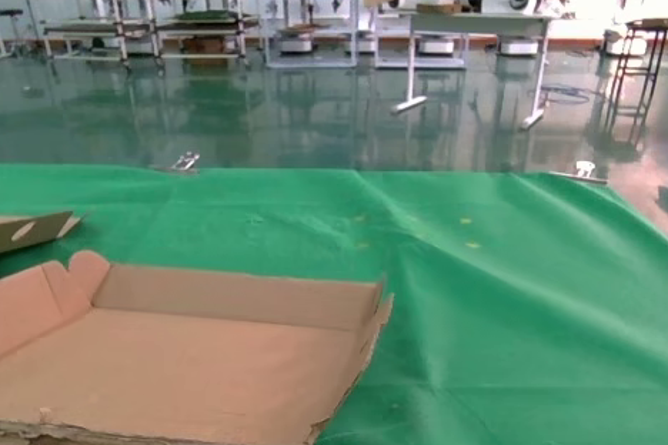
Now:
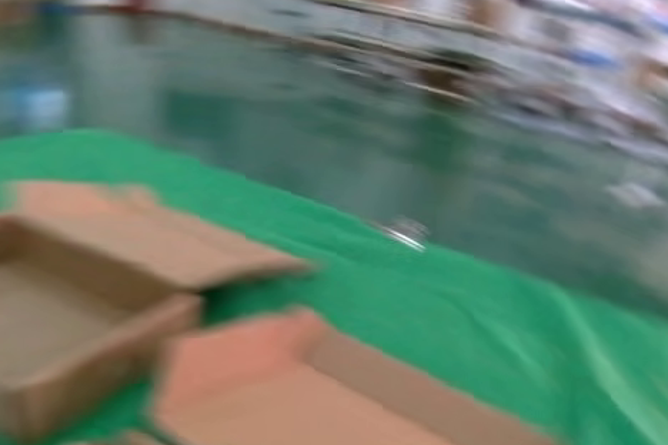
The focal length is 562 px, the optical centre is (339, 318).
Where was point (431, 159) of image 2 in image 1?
[213, 123]
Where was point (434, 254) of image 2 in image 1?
[221, 176]
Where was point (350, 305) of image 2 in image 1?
[140, 243]
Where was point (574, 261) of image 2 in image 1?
hidden
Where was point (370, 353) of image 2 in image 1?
[169, 272]
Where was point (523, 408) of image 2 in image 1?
[340, 273]
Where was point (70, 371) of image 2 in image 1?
out of view
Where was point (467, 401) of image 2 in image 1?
[280, 280]
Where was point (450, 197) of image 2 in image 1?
[243, 154]
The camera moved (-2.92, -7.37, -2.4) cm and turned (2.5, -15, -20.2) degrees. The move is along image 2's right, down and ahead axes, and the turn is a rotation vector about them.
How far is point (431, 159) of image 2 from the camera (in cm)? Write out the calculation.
Match in image 1: (213, 123)
Lens distortion: small
With the camera's turn undone = (213, 123) rotated by (-2.5, 15, 20.2) degrees = (429, 146)
Parallax in y = 146 - 159 = -13 px
Pixels from centre = 146 - 318 = -172 px
Depth = (focal length · move down - pixels from centre · move ahead) / parallax = (562 · (-7.37) - (-172) · (-2.4)) / (-13) = (-4141.94 - 412.8) / (-13) = -4554.74 / (-13) = 350.4 cm
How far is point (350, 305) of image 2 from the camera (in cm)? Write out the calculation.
Match in image 1: (140, 243)
Lens distortion: small
With the camera's turn undone = (140, 243) rotated by (-2.5, 15, 20.2) degrees = (324, 235)
Parallax in y = 235 - 305 = -70 px
Pixels from centre = 235 - 318 = -83 px
Depth = (focal length · move down - pixels from centre · move ahead) / parallax = (562 · (-7.37) - (-83) · (-2.4)) / (-70) = (-4141.94 - 199.2) / (-70) = -4341.14 / (-70) = 62.0 cm
